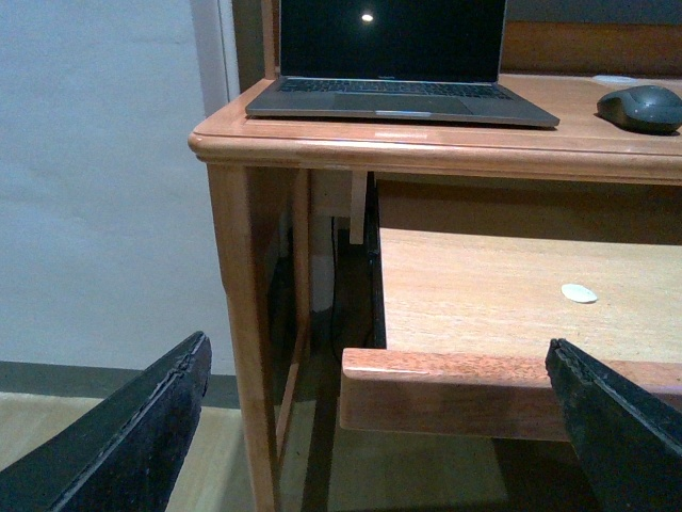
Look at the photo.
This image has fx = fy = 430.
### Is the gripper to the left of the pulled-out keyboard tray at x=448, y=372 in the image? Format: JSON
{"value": true}

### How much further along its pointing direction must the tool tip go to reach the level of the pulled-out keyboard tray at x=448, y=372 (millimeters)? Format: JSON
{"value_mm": 82}

